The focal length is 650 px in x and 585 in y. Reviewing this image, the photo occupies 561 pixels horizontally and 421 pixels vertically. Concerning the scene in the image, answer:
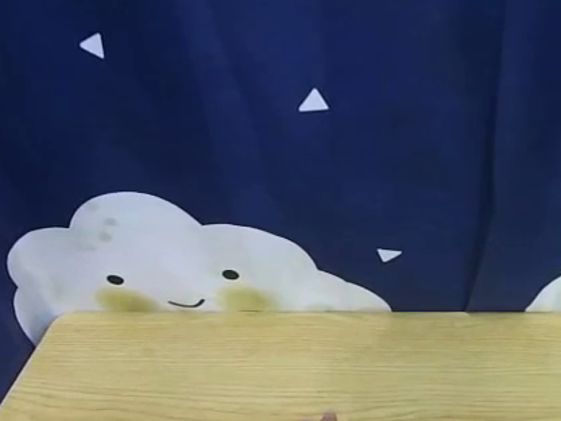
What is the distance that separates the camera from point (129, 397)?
672 millimetres

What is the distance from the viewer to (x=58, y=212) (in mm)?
669

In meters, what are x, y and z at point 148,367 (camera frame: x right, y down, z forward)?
(-0.144, 0.191, 0.707)

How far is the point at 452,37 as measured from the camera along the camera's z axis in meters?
0.478

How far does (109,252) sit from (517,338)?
44.8 cm

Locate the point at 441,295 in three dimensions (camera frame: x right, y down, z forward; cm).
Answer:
(17.4, 10.2, 68.0)

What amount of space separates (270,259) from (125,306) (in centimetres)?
21.2

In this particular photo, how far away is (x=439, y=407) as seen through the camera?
597 millimetres

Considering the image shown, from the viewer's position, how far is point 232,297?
741 millimetres

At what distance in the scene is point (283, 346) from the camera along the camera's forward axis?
698 mm

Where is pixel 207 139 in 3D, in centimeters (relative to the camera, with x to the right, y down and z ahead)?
(-6.2, -6.7, 57.2)

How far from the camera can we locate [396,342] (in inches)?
26.84

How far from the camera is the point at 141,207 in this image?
645mm

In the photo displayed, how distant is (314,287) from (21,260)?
321 millimetres

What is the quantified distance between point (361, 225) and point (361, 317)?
157 millimetres

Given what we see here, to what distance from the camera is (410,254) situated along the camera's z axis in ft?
2.089
